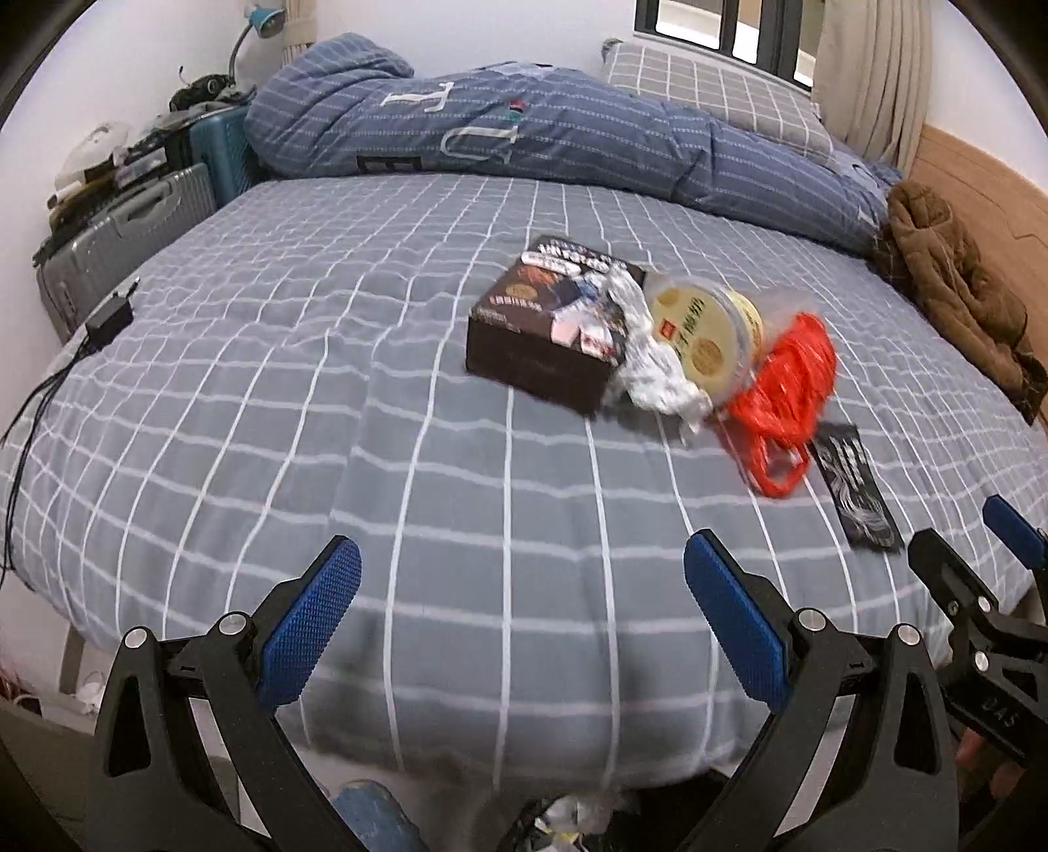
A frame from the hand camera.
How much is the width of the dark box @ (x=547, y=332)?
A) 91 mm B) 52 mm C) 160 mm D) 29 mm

A

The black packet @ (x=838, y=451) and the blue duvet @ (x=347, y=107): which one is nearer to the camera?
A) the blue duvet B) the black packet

B

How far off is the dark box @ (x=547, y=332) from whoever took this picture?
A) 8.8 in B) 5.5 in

A

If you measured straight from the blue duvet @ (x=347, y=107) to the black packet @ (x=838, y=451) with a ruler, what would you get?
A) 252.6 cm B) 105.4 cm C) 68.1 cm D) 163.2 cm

B

